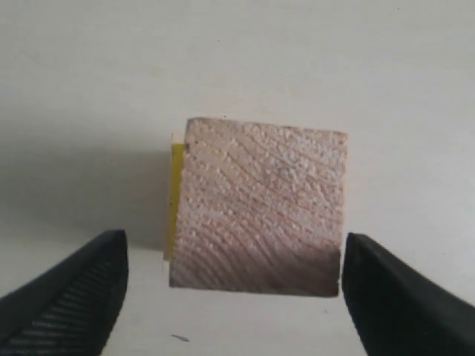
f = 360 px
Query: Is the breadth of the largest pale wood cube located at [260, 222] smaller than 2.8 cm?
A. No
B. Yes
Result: A
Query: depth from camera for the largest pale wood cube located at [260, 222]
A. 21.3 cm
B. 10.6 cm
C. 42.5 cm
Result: B
